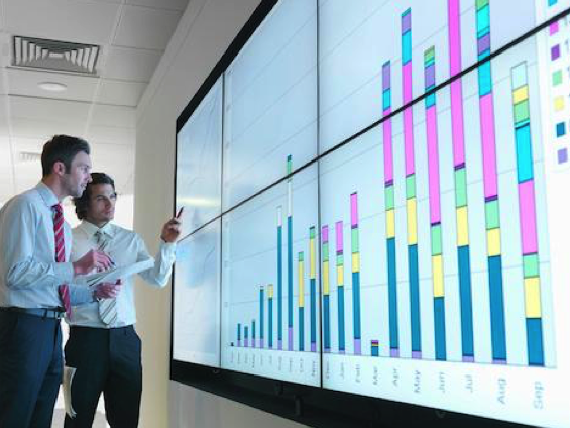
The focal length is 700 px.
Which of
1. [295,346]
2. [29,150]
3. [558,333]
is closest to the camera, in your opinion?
[558,333]

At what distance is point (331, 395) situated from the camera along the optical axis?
4.92ft

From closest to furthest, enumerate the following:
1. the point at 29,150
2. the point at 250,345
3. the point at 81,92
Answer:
the point at 250,345 → the point at 81,92 → the point at 29,150

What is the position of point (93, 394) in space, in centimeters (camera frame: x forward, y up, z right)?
(270, -69, -73)

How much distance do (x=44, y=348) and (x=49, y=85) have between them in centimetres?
250

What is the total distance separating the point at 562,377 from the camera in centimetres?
87

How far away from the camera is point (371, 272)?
1.36 meters

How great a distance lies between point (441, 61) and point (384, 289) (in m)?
0.42

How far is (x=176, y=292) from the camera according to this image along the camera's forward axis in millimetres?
3076

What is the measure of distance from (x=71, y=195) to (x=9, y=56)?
162cm

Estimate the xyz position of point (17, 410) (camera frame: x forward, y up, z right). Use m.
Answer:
(2.21, -0.61, -0.84)

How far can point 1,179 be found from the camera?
693 cm

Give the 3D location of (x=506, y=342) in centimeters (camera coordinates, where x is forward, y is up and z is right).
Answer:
(98, -18, 31)

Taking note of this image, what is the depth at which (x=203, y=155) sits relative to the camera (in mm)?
2715

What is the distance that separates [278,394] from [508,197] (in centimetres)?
100

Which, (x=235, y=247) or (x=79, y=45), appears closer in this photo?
(x=235, y=247)

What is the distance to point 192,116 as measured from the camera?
3.00 meters

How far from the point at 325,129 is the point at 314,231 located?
0.24 m

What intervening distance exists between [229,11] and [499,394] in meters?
1.95

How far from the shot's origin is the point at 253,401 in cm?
196

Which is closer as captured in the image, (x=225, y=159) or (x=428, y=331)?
(x=428, y=331)

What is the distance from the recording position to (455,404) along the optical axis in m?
1.09

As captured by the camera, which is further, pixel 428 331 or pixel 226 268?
pixel 226 268
